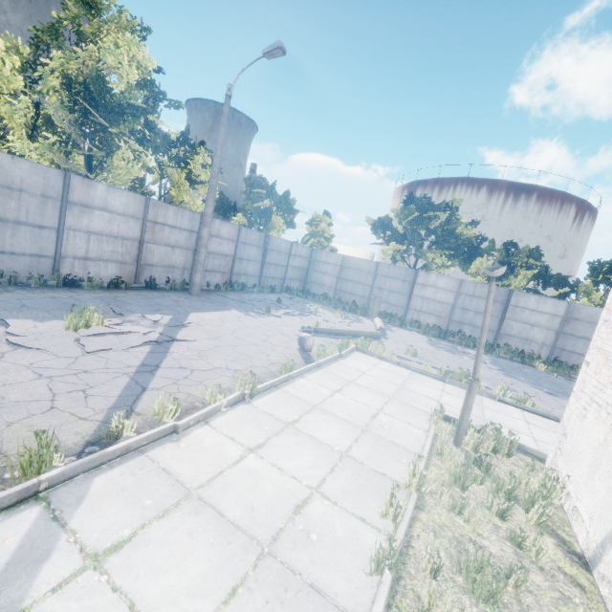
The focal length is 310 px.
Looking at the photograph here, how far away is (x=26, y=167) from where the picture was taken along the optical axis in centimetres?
909

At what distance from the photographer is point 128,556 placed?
101 inches

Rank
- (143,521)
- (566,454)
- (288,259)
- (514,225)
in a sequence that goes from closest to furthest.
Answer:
1. (143,521)
2. (566,454)
3. (288,259)
4. (514,225)

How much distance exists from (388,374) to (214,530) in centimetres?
686

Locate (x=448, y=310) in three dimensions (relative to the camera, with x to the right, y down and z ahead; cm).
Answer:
(978, 29, 2094)

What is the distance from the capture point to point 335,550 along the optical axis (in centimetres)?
303

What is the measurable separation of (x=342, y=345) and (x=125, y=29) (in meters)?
14.4

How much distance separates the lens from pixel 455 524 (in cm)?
374

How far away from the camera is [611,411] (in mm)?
4090

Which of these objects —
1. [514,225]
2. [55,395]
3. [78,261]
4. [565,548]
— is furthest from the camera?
[514,225]

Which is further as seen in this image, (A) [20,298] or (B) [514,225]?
(B) [514,225]

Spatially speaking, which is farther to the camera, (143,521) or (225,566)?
(143,521)

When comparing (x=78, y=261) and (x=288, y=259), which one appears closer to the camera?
(x=78, y=261)

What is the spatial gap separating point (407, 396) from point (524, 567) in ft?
14.8

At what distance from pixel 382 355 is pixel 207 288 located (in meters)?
9.95

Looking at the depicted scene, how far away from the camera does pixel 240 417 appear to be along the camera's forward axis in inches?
196

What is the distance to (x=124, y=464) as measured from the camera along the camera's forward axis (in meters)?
3.50

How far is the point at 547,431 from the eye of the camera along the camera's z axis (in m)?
7.36

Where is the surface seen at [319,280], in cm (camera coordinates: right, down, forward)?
(116, -211, 2553)

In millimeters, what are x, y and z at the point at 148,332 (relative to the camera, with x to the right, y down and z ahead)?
(-4018, 672, 7816)

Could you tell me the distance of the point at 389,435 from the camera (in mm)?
5488

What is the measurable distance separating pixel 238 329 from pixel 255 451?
243 inches

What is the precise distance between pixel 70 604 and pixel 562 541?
5.26 meters
